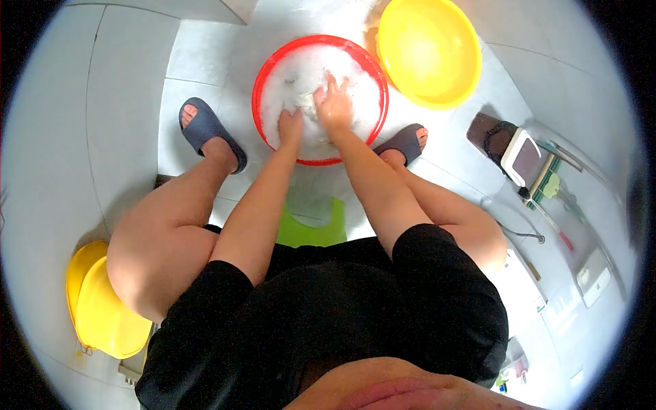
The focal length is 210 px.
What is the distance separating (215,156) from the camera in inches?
20.52

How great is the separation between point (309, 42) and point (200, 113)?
0.367 meters

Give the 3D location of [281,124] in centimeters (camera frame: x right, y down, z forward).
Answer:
(-9.9, -19.5, 50.7)

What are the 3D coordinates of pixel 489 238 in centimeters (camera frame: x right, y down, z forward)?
(32.5, 7.2, 30.6)

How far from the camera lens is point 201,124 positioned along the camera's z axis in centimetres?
51.8

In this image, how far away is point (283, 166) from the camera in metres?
0.432

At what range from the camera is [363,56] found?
43.8 cm

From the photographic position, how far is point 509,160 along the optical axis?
50.2 centimetres

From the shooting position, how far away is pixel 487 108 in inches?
24.69

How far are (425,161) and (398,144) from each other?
0.172 m

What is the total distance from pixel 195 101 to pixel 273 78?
268mm

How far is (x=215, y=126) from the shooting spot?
543 mm

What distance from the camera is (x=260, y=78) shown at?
1.439ft

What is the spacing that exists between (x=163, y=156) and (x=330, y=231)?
655 millimetres

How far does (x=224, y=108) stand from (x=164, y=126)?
22.4 cm

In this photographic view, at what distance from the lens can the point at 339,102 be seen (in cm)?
51.0

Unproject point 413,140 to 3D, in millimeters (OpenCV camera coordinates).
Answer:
(330, -214, 674)
